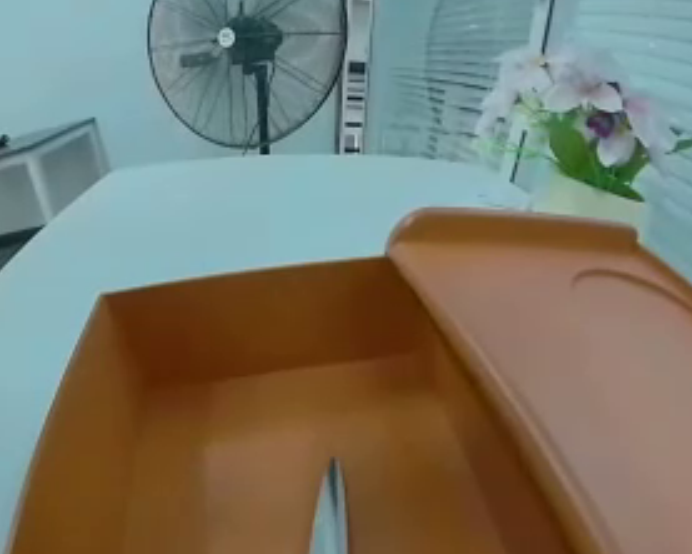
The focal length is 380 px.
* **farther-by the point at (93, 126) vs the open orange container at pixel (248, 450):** 1.926 metres
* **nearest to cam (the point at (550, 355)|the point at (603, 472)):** the point at (603, 472)
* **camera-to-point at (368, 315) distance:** 0.168 metres
